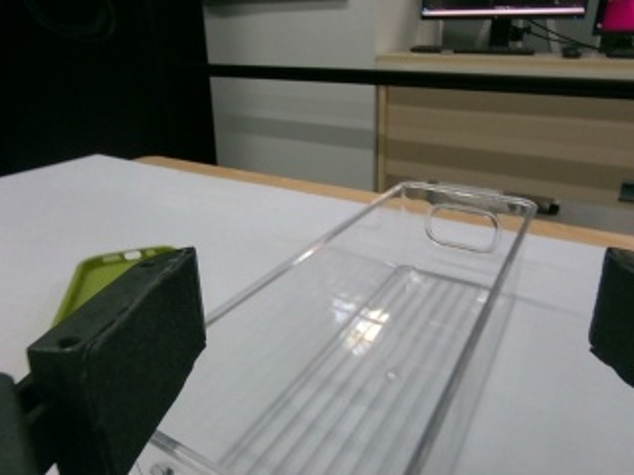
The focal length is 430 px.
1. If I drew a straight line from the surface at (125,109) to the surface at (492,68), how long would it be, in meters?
1.28 metres
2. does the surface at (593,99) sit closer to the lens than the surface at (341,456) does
no
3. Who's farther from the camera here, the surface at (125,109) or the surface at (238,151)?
the surface at (238,151)
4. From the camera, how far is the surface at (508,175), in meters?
1.39 metres
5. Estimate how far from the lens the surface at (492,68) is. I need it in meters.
1.28 metres
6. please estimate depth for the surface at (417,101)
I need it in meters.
1.46 metres
